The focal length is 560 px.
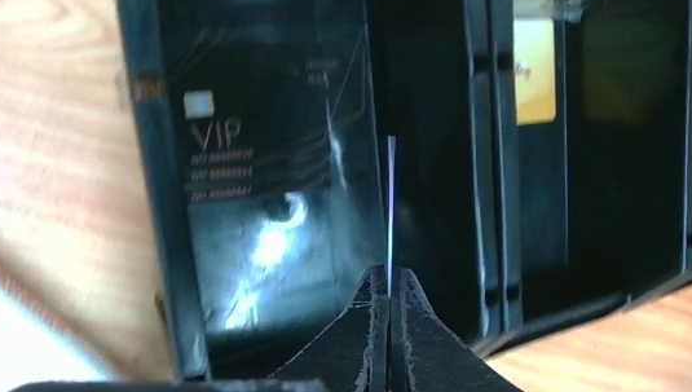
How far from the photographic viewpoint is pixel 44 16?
0.707ft

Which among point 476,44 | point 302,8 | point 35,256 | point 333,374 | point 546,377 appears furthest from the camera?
point 546,377

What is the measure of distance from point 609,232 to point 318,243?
0.16 metres

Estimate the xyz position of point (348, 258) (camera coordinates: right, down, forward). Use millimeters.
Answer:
(2, 30, 270)

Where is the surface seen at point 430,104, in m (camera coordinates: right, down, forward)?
(0.034, -0.037, 0.224)

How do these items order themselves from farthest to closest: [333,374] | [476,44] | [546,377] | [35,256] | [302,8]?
[546,377] > [302,8] > [35,256] > [476,44] > [333,374]

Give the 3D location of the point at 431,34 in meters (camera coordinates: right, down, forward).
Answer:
(0.033, -0.062, 0.215)

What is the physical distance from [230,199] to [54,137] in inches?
2.72

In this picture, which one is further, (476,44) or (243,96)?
(243,96)

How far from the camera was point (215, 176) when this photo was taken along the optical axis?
0.24 metres

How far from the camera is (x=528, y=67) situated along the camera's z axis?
295 millimetres

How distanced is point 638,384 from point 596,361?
5.1 centimetres

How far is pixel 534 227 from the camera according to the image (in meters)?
0.32

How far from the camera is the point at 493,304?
0.701ft

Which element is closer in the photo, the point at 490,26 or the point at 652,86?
the point at 490,26

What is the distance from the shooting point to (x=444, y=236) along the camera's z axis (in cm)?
22.8

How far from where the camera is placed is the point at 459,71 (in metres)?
0.20

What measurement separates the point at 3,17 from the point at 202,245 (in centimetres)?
10.9

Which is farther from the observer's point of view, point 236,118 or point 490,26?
point 236,118

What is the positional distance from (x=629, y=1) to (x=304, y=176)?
17.5cm

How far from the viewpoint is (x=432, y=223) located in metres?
0.24

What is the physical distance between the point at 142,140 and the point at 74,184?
83mm

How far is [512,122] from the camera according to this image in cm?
20.6
